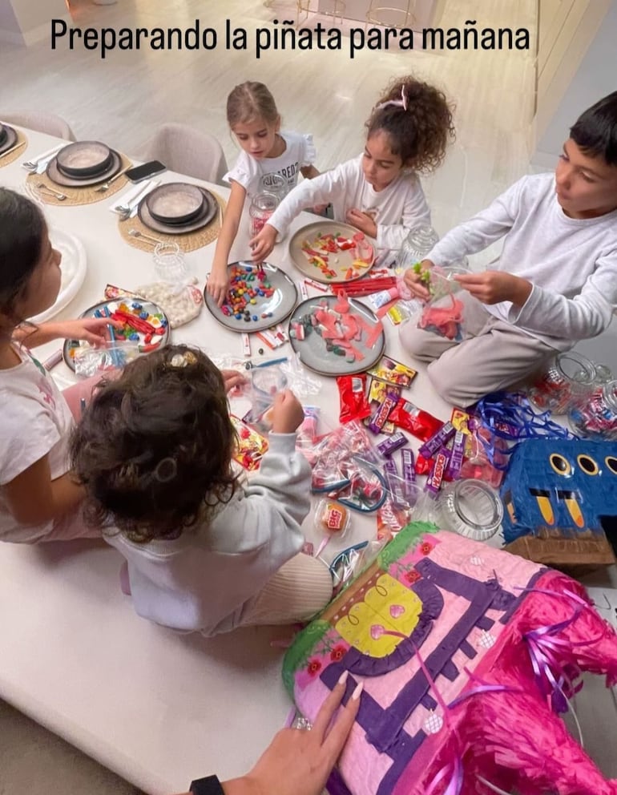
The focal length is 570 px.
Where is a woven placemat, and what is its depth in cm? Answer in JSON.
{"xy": [180, 240], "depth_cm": 171.2}
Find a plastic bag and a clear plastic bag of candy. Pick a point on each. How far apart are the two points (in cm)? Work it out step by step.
Plastic bag: pixel (103, 357), depth ≈ 141.3 cm
Clear plastic bag of candy: pixel (446, 304), depth ≈ 154.3 cm
Gap in the image plane ≈ 90.1 cm
Depth gap = 154.3 − 141.3 = 13.0 cm
Distance = √(gap in the image plane² + depth gap²) = √(90.1² + 13.0²) = 91.0 cm
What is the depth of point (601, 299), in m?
1.351
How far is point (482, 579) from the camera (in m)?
1.031
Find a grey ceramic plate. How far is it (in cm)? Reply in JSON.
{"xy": [112, 309], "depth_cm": 149.9}
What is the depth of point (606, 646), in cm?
91.7
